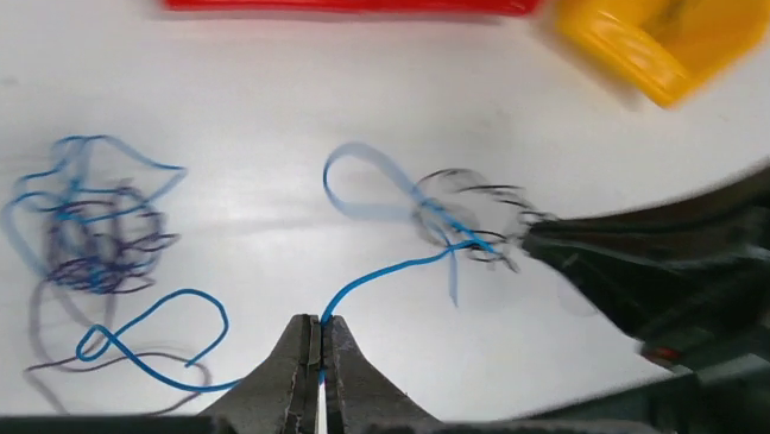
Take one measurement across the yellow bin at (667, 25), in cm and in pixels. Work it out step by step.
True size ≈ 12.6 cm
Edge pixels: (570, 39), (761, 39)
Size in the image = 761 - 570 = 191 px
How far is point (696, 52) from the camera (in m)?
0.381
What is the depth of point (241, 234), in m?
0.326
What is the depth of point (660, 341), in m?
0.248
